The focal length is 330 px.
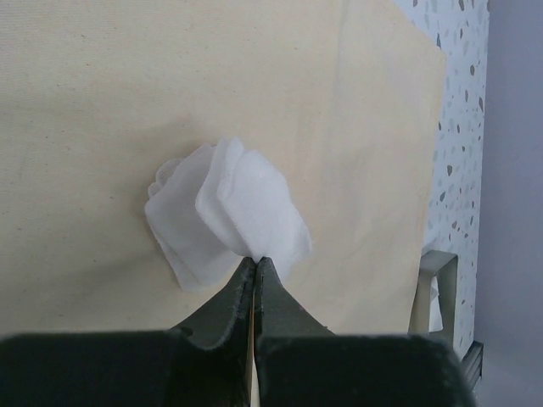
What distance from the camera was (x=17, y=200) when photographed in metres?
0.121

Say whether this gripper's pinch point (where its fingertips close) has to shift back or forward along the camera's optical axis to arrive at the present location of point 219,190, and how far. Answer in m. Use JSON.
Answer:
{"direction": "back", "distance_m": 0.023}

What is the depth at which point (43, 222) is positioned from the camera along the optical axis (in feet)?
0.416

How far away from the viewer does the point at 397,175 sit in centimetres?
32.1

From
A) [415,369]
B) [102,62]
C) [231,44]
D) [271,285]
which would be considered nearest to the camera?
[415,369]

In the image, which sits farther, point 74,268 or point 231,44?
point 231,44

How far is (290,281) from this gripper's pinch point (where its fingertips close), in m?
0.090

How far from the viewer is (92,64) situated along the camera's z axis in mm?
132

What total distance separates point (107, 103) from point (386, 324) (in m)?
0.324

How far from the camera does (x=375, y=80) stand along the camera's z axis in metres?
0.275

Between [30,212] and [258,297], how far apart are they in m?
0.095

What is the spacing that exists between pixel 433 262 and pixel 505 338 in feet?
1.307

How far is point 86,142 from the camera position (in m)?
0.134

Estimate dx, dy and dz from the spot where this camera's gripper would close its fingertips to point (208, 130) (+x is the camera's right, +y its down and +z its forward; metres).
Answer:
(-0.028, -0.064, 0.024)

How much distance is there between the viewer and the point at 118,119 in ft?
0.464

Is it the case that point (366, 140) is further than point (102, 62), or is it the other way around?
point (366, 140)

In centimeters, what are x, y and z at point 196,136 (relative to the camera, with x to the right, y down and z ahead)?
(-4.1, -3.6, 16.8)

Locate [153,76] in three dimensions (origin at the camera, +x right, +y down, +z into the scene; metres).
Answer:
(-0.056, -0.059, 0.149)

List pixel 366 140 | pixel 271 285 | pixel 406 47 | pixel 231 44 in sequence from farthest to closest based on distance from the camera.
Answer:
1. pixel 406 47
2. pixel 366 140
3. pixel 231 44
4. pixel 271 285

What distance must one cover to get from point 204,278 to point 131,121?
84 mm

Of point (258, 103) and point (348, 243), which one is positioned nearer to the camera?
point (258, 103)

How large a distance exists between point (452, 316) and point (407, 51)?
1.084 ft

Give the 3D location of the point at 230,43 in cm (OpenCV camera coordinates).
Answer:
(-2.5, -8.7, 17.5)

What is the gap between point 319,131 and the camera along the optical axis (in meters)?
0.234

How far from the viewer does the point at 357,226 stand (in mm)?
284

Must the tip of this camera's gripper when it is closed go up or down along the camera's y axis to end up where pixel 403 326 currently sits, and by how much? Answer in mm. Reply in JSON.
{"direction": "down", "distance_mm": 110}

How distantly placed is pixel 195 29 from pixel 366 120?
6.31 inches
